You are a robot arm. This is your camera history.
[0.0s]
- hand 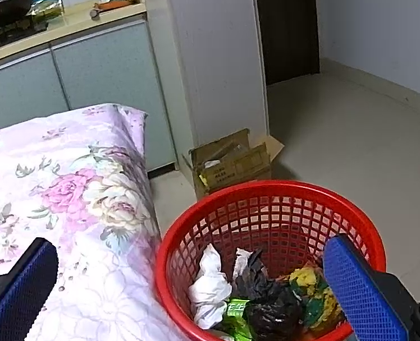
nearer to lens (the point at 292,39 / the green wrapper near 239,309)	The green wrapper near 239,309
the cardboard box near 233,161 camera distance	117.0 cm
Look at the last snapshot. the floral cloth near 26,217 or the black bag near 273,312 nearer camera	The black bag
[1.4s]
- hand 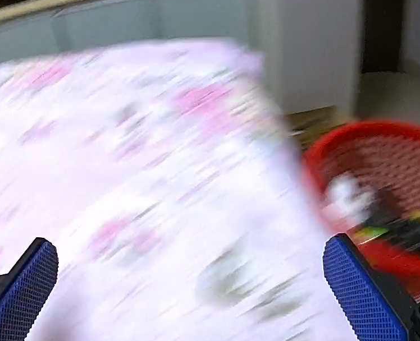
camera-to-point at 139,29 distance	120.1 cm
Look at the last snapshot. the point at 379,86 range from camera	198.8 cm
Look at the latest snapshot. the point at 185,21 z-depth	122.0 cm
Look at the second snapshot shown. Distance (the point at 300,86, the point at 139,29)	63.1 cm
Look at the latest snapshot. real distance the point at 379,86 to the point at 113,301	222.2 cm
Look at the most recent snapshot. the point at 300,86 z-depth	118.2 cm
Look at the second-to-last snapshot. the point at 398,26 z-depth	167.4 cm
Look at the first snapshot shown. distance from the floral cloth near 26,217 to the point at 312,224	32.4 cm
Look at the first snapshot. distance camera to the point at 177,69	110.8 cm
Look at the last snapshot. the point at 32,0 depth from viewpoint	106.3 cm
